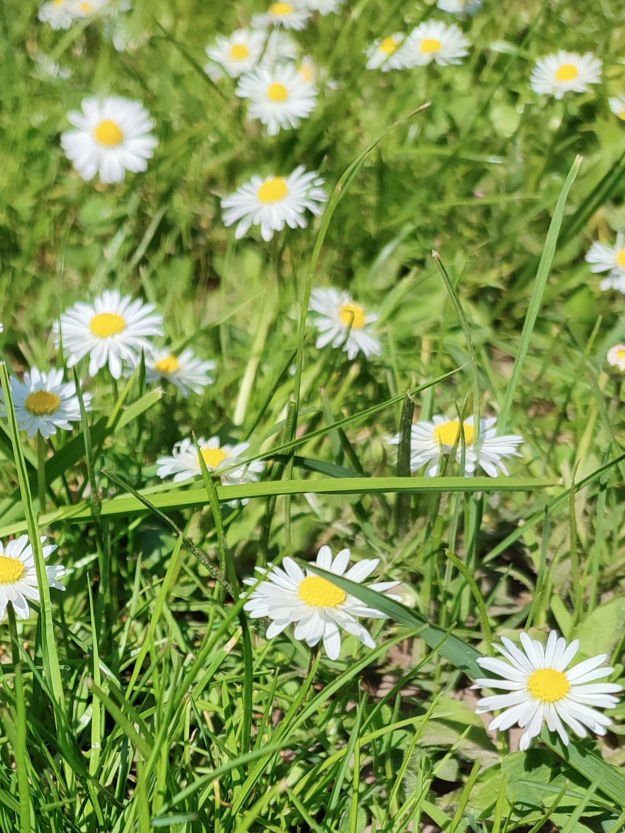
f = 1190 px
The z-distance from the camera to the daisy seen at (317, 600) is 18.2 centimetres.
The z-distance from the camera to pixel (77, 687) is 20.0 centimetres.
The z-distance from the camera to the yellow pollen disc seen at (321, 592) is 18.2 centimetres.
The z-distance from the camera to pixel (277, 574) is 18.9 centimetres.
The z-distance from the camera to pixel (377, 535) is 22.1 centimetres.
The z-distance from the camera to pixel (84, 346) is 24.0 centimetres.
